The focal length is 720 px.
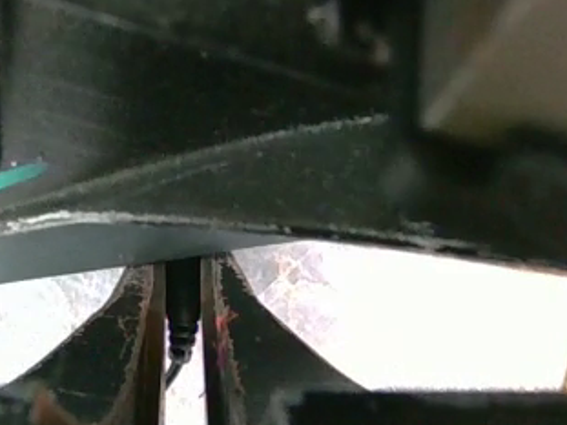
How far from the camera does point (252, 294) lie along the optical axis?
113 millimetres

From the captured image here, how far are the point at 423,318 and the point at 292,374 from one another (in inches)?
4.44

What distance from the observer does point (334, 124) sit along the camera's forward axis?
0.202 ft

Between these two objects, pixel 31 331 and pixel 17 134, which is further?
pixel 31 331

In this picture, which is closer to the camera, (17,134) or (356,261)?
(17,134)

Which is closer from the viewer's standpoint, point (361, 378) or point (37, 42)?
point (37, 42)

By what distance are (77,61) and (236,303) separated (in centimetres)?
5.6

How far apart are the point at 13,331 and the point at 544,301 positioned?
5.50 inches

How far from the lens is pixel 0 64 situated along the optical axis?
0.201 feet

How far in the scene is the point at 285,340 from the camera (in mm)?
95

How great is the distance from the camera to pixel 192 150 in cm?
6.8

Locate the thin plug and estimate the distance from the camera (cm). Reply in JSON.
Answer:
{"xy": [185, 310], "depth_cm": 13.6}

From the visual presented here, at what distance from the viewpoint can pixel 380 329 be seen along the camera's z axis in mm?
185

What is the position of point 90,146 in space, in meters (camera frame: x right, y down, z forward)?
(-0.020, -0.007, 0.070)

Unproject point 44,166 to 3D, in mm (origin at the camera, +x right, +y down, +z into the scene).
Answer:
(-26, -5, 74)

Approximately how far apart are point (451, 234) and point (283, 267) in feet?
0.384

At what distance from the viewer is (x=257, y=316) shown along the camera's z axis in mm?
103

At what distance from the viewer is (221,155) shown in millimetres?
67
